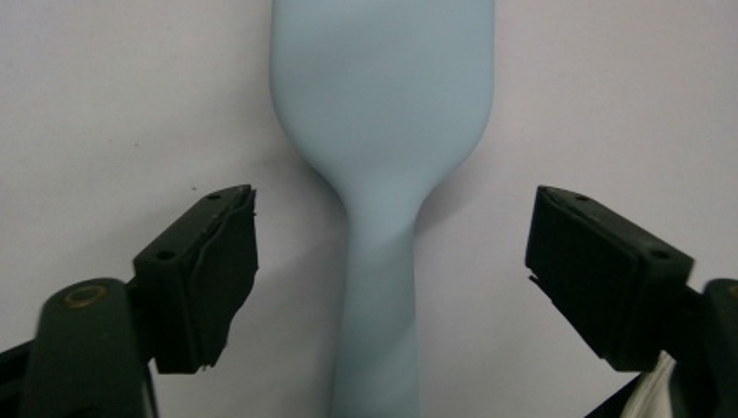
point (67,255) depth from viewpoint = 12.4 cm
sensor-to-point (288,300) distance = 13.4 cm
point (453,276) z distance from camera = 14.6 cm
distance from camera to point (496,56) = 16.3 cm
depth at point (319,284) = 13.6 cm
